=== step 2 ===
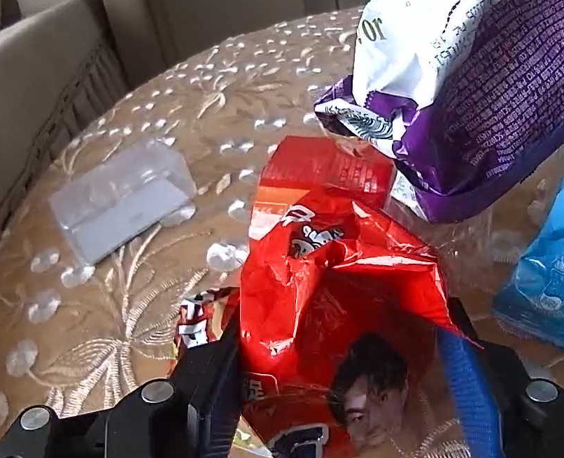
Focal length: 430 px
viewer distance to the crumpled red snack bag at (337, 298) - 100 millimeters
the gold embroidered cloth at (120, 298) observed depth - 208 millimeters
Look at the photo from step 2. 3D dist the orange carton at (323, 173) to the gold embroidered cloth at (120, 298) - 121 millimeters
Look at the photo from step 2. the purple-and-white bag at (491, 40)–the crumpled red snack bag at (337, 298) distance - 80 millimeters
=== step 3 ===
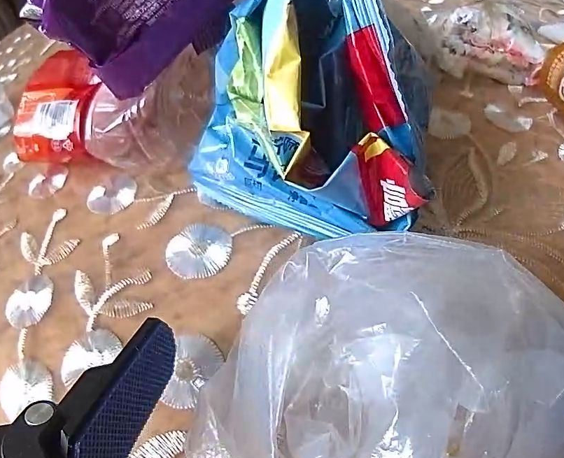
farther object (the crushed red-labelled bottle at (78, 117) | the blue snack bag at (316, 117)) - The crushed red-labelled bottle
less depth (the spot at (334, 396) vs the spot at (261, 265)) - The spot at (334, 396)
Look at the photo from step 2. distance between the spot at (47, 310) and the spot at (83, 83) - 630 millimeters
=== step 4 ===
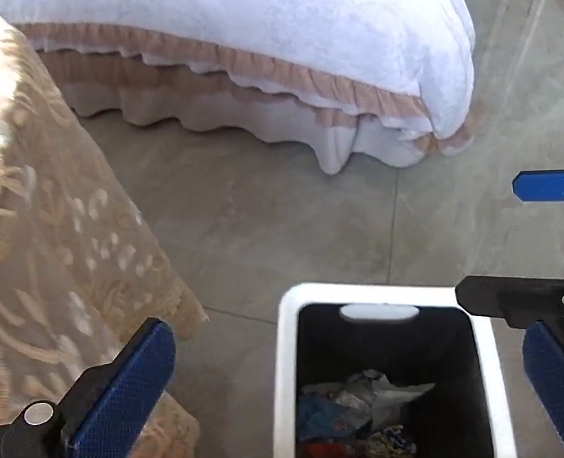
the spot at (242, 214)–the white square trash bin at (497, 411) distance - 625 millimeters
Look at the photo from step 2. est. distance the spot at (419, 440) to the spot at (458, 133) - 99 millimeters
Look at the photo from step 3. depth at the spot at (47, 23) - 113 millimeters
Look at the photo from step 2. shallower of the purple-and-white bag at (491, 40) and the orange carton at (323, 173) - The purple-and-white bag
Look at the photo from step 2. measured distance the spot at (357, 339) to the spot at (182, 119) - 300 millimeters
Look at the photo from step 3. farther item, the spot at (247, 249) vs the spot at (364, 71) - The spot at (247, 249)
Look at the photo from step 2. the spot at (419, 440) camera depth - 125 millimeters
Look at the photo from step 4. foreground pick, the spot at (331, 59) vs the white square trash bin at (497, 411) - The white square trash bin at (497, 411)
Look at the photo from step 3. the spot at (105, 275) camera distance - 151 millimeters
